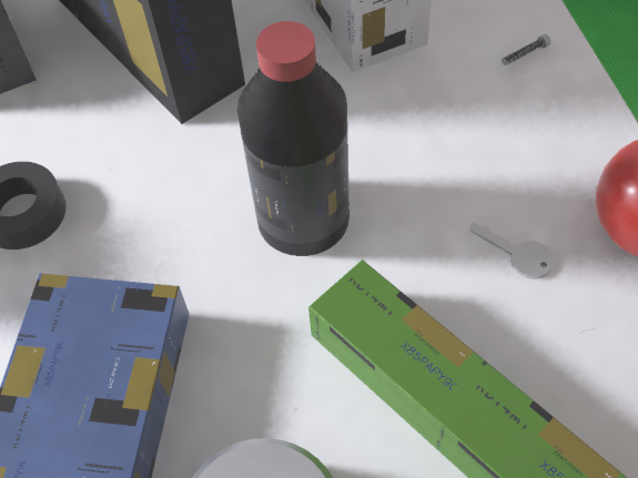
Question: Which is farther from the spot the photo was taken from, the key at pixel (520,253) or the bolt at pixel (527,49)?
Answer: The bolt.

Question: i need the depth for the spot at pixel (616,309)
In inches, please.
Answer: 20.3 inches.

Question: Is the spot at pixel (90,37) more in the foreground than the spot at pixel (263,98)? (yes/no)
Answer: No.

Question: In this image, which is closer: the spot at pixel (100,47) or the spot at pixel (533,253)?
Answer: The spot at pixel (533,253).

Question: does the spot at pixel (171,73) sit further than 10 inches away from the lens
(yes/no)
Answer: Yes.

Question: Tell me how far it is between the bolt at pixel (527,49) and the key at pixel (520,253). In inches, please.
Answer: 6.9 inches.

